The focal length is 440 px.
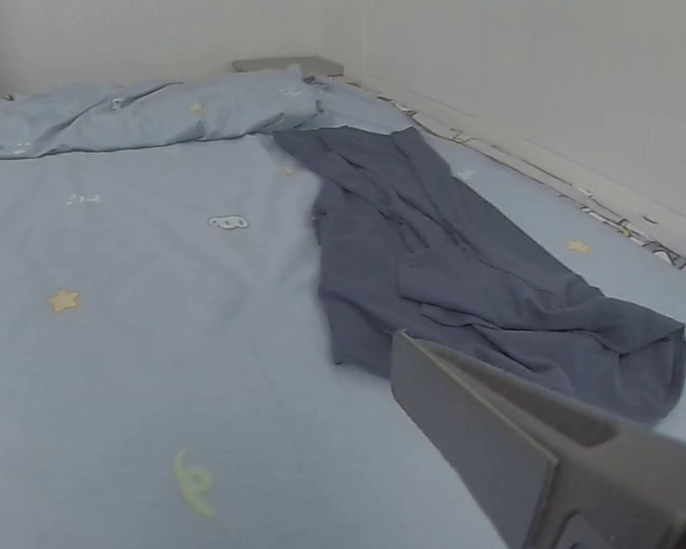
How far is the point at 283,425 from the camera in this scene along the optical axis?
0.332m

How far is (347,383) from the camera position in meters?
0.373

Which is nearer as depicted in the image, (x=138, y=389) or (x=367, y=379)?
(x=138, y=389)

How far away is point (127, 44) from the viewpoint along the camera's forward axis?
4.815ft

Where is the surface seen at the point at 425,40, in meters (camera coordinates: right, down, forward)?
(0.231, -0.541, 1.001)

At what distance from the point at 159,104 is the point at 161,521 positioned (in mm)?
810

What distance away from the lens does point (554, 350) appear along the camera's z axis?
38.8cm

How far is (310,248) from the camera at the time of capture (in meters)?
0.536

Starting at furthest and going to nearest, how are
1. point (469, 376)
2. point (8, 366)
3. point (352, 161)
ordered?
point (352, 161) → point (8, 366) → point (469, 376)

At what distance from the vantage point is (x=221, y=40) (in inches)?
63.69

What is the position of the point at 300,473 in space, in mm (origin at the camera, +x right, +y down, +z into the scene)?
(-22, 134, 302)

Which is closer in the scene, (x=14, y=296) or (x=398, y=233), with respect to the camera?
(x=14, y=296)

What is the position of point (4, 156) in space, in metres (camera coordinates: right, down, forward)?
(-0.637, -0.194, 0.646)

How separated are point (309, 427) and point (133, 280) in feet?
0.793

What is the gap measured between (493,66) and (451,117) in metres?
0.185

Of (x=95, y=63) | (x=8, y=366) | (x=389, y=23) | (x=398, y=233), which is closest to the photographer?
(x=8, y=366)

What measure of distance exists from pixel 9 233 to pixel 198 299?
286mm

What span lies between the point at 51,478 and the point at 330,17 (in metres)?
1.809

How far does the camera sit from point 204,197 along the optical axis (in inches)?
24.11

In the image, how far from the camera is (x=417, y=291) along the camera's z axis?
1.511ft

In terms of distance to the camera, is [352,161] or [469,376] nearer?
[469,376]

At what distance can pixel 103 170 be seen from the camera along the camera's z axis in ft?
2.153

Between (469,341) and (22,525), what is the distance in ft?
1.165
